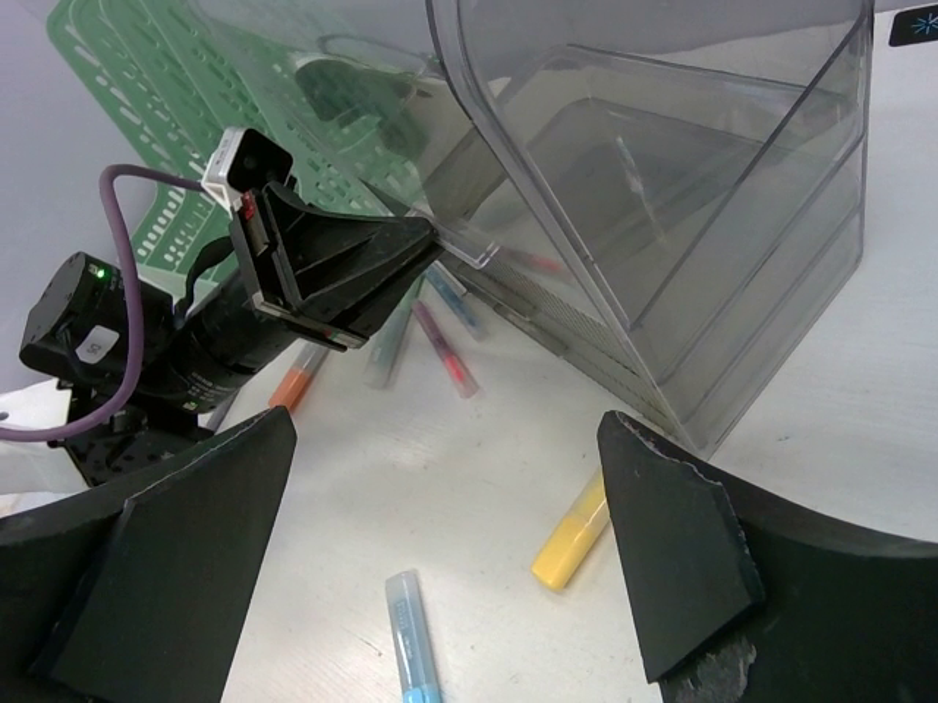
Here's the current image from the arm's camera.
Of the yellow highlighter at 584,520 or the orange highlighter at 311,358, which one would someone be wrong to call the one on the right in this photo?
The orange highlighter.

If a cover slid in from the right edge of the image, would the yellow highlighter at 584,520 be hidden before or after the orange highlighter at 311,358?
Before.

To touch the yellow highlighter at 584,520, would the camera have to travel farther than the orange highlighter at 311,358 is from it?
No.

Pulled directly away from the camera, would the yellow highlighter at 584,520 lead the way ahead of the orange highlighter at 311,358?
No.

